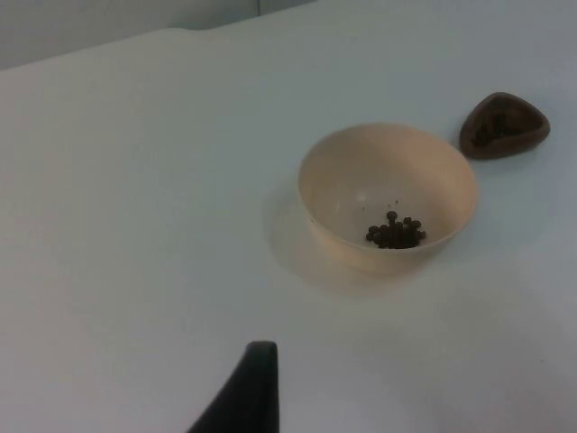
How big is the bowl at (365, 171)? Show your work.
Real size ~ 14.3 cm
Edge pixels: (315, 236), (452, 148)
Size in pixels = sqrt((452 - 315)**2 + (236 - 148)**2) = 163 px
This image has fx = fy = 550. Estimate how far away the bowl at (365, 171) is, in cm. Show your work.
Depth = focal length * real size / size in pixels = 550 * 14.3 / 163 = 48.3 cm
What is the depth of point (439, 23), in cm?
73.1
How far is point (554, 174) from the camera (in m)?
0.551
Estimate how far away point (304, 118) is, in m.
0.611
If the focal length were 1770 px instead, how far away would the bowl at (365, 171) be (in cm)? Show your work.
Depth = focal length * real size / size in pixels = 1770 * 14.3 / 163 = 155.3 cm
